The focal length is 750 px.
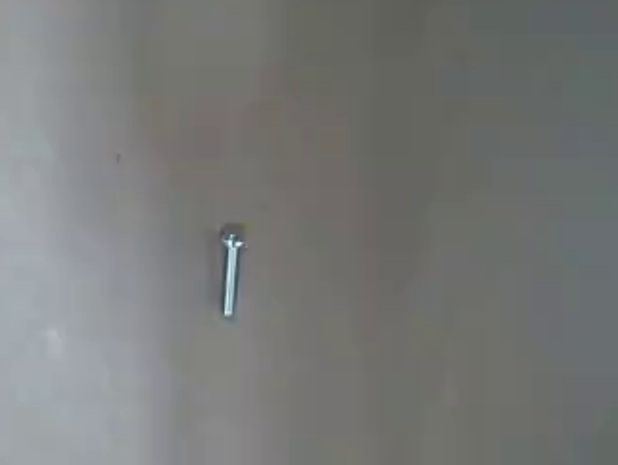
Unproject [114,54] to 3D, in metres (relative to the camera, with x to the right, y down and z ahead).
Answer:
(-0.072, -0.066, 0.272)

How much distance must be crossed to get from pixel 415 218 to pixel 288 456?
0.379ft

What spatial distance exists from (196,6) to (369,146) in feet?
0.28

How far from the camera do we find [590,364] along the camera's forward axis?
13.08 inches

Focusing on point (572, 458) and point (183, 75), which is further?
point (572, 458)

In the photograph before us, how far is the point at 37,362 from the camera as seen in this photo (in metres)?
0.29

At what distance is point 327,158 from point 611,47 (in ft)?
0.37

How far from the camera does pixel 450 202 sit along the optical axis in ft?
1.00

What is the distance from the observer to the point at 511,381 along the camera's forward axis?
329 mm

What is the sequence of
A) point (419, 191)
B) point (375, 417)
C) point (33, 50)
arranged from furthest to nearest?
point (375, 417) → point (419, 191) → point (33, 50)

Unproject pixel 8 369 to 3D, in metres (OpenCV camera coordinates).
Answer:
(-0.124, 0.057, 0.293)

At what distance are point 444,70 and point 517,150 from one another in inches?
1.71

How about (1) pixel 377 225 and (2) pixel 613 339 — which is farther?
(2) pixel 613 339

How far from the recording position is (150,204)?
28.7 centimetres

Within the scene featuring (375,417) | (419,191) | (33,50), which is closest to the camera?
(33,50)

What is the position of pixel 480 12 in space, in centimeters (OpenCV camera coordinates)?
(6.2, -8.1, 29.0)

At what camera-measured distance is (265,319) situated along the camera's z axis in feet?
1.00

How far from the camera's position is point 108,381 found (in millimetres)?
301

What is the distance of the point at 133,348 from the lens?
300 millimetres

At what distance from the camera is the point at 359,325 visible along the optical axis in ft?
1.02

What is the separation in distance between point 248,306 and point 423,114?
3.98 inches

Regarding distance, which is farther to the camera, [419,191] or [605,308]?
[605,308]
